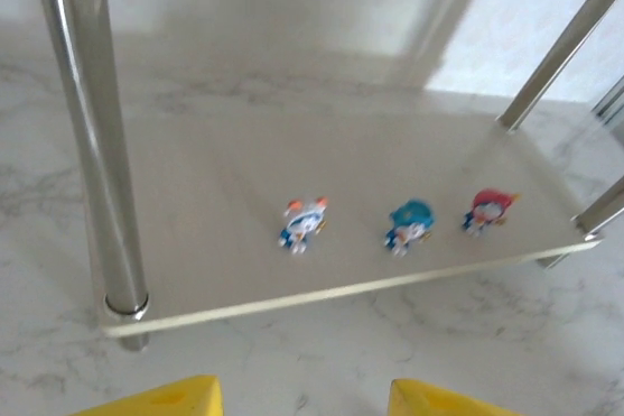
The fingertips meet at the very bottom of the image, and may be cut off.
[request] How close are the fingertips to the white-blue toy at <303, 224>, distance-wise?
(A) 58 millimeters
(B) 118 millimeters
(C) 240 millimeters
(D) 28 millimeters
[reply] (C)
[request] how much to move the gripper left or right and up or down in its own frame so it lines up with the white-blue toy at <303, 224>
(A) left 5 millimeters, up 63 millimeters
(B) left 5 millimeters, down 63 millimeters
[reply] (B)
